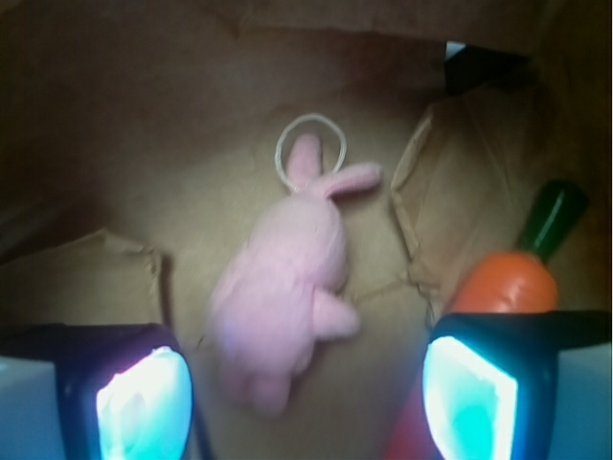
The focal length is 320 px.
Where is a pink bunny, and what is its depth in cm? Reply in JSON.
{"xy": [275, 306], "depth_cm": 9.7}
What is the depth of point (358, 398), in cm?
12.2
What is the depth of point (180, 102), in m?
0.121
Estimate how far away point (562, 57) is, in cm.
7.5
